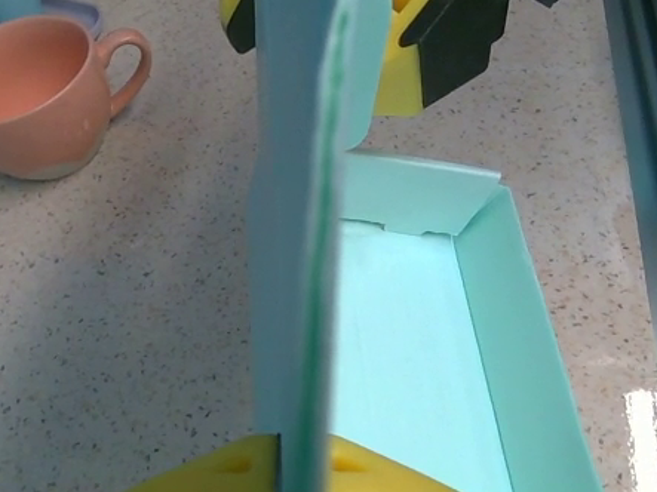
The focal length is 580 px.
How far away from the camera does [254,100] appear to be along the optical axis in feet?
1.45

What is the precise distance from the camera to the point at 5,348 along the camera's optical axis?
1.102 feet

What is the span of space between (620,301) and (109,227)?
315 millimetres

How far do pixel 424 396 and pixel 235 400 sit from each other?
0.395 ft

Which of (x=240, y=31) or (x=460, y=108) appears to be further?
(x=460, y=108)

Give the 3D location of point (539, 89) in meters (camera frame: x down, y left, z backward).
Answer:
(-0.110, -0.147, -0.417)

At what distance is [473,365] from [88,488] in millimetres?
203

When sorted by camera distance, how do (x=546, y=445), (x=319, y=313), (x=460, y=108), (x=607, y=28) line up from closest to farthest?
(x=319, y=313), (x=546, y=445), (x=460, y=108), (x=607, y=28)

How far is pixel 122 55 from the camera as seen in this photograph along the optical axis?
0.50 m

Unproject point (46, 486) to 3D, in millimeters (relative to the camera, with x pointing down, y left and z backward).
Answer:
(126, 147, -286)

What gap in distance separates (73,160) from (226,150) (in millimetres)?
108

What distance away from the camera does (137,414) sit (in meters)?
0.30

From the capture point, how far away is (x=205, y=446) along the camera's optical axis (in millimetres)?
292

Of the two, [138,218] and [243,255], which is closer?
[243,255]

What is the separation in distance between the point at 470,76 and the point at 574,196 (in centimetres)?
19.3

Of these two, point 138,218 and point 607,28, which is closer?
point 138,218

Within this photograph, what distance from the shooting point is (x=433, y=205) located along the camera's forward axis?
25.0cm

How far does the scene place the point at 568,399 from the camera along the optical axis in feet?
0.67

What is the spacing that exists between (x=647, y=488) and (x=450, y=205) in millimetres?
156

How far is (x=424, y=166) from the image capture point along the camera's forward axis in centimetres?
23.4

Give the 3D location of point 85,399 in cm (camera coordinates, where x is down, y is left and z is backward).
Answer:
(8.6, 13.7, -31.3)

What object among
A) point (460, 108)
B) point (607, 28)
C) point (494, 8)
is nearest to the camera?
point (494, 8)

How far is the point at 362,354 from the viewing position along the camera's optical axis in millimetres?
230
